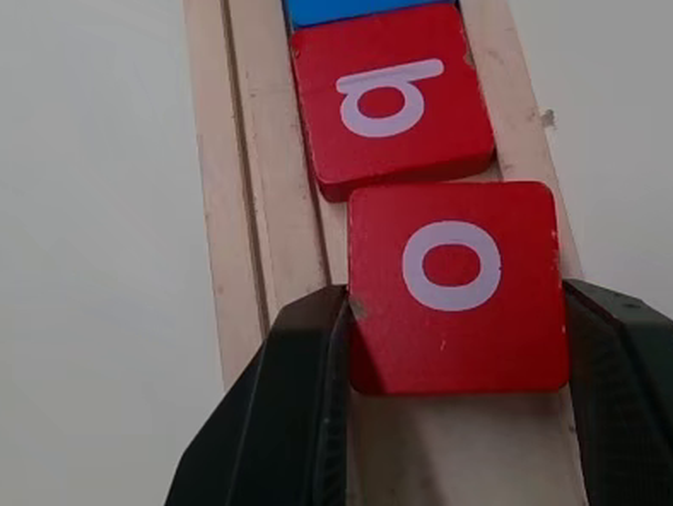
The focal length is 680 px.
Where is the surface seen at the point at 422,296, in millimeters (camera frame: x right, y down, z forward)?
(12, 6, 91)

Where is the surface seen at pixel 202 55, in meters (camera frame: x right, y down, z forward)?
(-0.023, -0.035, 0.120)

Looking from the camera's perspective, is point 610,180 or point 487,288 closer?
point 487,288

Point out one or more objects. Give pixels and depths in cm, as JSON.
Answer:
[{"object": "wooden tray", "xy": [233, 175], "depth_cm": 11.3}]

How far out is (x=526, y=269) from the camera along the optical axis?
90 millimetres

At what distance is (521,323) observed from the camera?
88mm

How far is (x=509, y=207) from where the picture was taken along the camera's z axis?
0.09 meters

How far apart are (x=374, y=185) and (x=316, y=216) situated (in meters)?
0.01

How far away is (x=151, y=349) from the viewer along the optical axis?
11.8 cm

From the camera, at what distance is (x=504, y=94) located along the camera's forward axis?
112 mm

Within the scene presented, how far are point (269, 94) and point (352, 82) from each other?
1.6 centimetres

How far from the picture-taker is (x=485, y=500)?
0.317 feet

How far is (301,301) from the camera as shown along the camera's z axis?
0.09 m

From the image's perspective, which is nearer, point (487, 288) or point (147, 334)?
point (487, 288)

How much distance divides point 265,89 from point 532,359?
0.06 m

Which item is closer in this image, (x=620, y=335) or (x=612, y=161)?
(x=620, y=335)

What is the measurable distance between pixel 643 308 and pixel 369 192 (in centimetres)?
4.0

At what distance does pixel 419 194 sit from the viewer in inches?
3.70
